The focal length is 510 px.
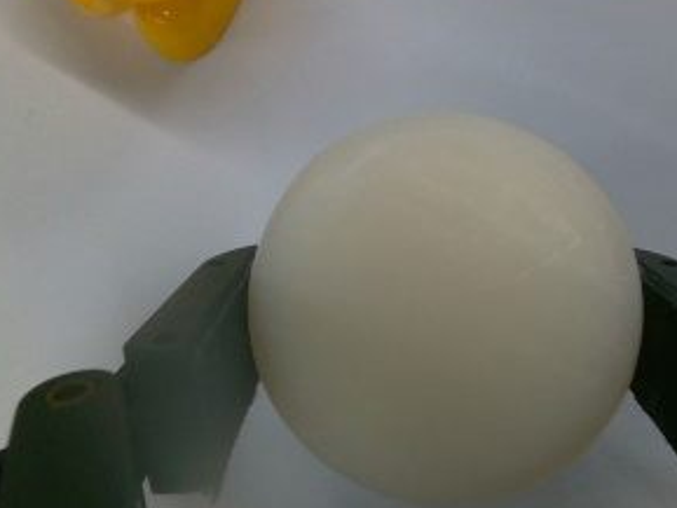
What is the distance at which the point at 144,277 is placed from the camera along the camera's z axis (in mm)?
167

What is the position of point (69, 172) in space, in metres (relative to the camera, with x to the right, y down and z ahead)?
(-0.090, -0.028, 0.180)

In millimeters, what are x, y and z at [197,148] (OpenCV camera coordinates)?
(-45, -34, 171)

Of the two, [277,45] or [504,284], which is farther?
[277,45]

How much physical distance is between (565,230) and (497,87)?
0.101 meters

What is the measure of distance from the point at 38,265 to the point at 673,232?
0.196m

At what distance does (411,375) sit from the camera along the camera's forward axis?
0.219ft

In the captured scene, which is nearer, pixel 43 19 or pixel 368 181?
pixel 368 181

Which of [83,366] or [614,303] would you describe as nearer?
[614,303]

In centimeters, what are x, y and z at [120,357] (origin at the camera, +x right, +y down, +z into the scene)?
(-6.7, 3.2, 16.4)

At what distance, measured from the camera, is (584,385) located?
6.6 centimetres

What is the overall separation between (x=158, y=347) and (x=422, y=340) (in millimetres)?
34

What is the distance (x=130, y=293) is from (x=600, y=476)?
14.8 centimetres

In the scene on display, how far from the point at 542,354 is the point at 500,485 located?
2.0 centimetres

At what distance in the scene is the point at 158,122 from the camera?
6.92 inches

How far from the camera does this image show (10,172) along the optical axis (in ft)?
0.608

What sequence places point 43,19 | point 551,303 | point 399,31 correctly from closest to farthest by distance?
point 551,303 < point 399,31 < point 43,19

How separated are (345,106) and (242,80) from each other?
0.120ft

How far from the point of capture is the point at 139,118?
178 mm

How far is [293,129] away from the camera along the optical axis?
0.164 meters

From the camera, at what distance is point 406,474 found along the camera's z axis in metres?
0.071

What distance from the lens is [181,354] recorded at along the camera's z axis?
0.221 feet

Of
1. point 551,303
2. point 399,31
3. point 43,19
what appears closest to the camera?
point 551,303
